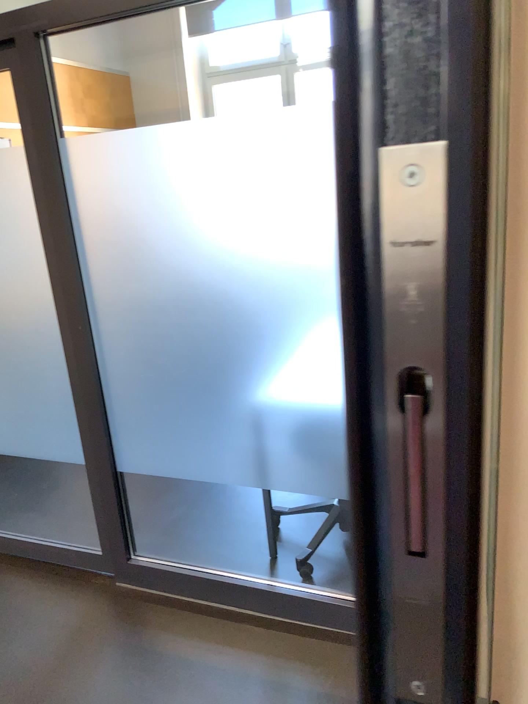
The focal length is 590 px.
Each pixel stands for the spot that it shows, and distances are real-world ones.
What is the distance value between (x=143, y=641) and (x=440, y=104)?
2244 millimetres

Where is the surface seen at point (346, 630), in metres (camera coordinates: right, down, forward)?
(0.29, 1.00, 2.05)

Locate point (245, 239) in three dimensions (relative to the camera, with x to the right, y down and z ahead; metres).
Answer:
(-0.06, -0.32, 1.81)

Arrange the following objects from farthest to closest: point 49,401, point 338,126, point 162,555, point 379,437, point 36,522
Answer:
point 36,522 > point 162,555 > point 49,401 > point 379,437 > point 338,126

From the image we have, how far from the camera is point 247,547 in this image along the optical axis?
2.59 meters

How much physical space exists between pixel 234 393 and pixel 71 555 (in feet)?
3.85

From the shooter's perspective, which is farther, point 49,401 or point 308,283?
point 49,401

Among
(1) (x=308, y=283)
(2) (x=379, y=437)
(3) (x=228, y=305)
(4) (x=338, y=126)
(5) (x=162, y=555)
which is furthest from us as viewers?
(5) (x=162, y=555)

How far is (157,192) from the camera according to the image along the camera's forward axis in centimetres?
187

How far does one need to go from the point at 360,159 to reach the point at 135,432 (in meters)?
2.05

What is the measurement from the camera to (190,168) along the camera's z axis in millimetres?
1808

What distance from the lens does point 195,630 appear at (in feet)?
6.98

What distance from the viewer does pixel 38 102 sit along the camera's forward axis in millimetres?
1920

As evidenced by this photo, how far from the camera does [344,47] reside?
26 cm

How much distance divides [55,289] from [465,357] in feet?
6.64

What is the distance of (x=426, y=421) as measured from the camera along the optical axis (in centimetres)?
30

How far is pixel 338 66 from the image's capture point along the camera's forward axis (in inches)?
10.5

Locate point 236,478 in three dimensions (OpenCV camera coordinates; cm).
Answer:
(-9, 47, 207)

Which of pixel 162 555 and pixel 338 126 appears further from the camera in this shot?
pixel 162 555

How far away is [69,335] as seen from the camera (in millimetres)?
2170

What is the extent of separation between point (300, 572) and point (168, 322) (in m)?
1.16

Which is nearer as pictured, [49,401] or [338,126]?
[338,126]

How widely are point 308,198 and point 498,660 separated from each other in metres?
1.25
